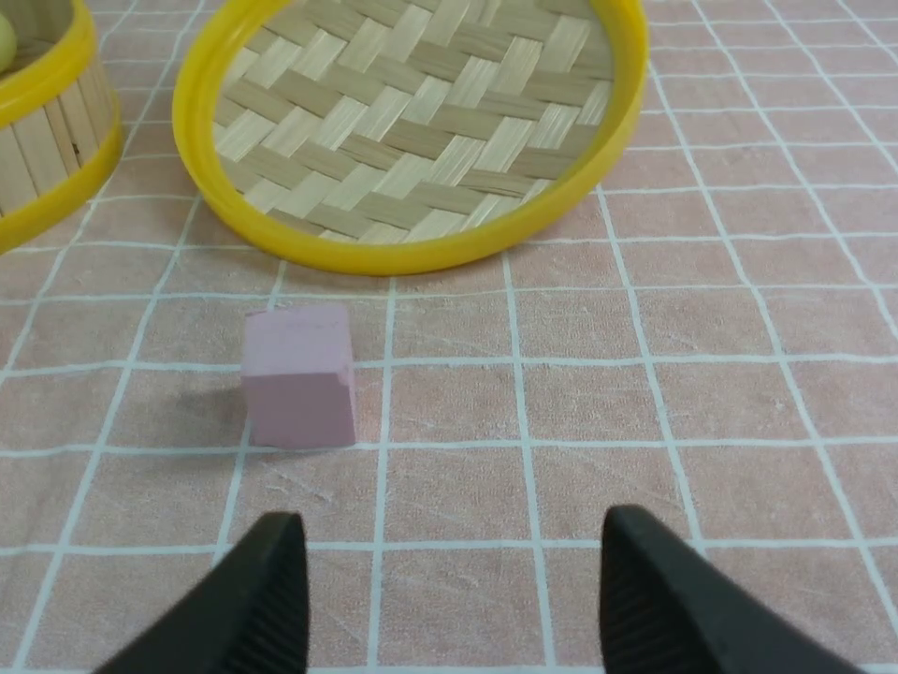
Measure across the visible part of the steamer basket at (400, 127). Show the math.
True span ~ 21.7 cm
Edge pixels: (176, 137), (630, 137)
Apparent span = 630 - 176 = 454 px
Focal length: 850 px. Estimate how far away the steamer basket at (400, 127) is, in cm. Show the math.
Depth = focal length * true span / apparent span = 850 * 21.7 / 454 = 40.6 cm
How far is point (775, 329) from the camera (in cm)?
32.0
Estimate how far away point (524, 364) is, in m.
0.31
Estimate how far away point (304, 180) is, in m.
0.40
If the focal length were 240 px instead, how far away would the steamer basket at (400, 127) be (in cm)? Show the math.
Depth = focal length * true span / apparent span = 240 * 21.7 / 454 = 11.5 cm
